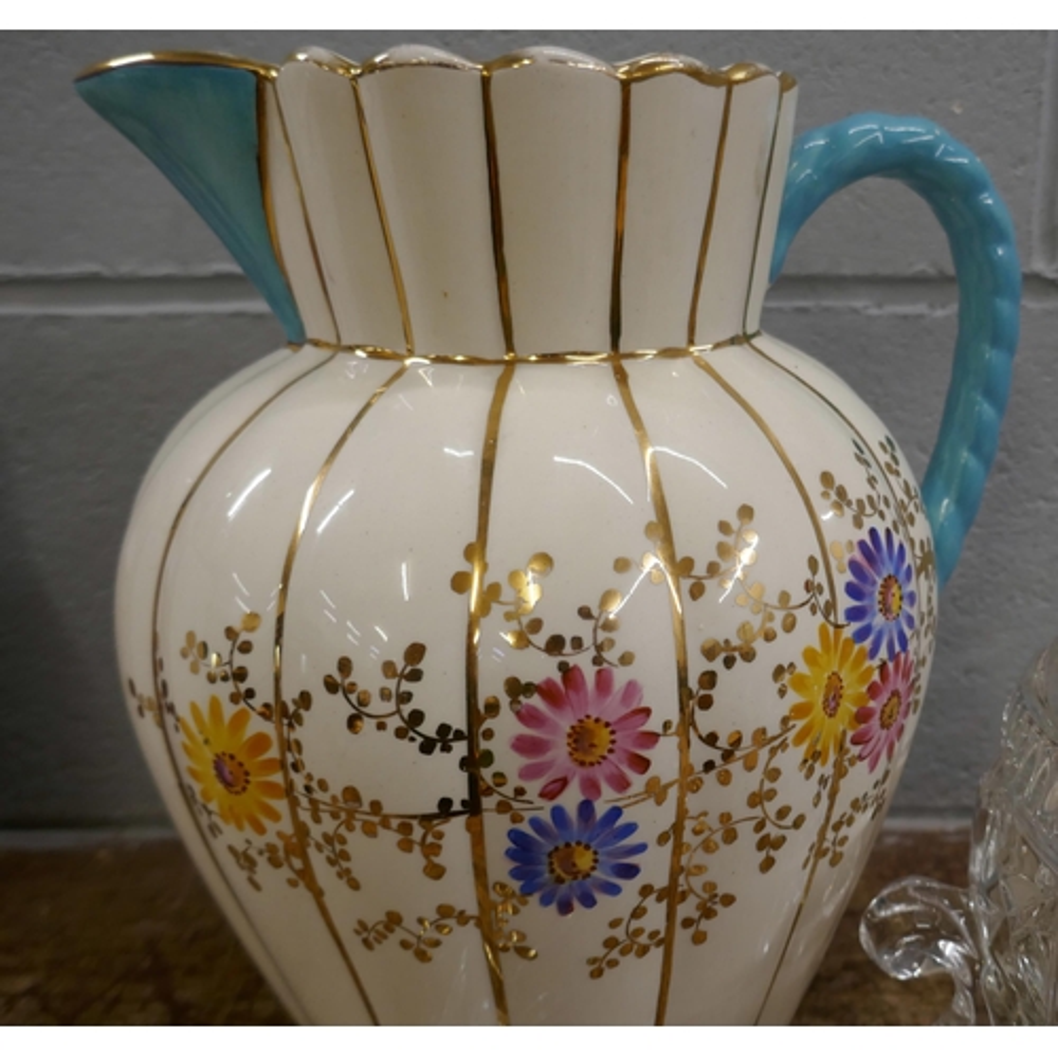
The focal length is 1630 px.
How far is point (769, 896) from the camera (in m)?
0.443
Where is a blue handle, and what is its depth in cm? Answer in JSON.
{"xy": [976, 288], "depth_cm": 50.8}
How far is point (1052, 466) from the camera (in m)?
0.637
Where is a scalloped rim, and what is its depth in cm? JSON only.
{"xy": [455, 64], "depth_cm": 40.0}
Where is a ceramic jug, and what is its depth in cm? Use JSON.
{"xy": [536, 530], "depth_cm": 40.2}
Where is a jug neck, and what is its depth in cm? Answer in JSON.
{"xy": [521, 199], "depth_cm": 41.3}
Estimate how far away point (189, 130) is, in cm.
44.4
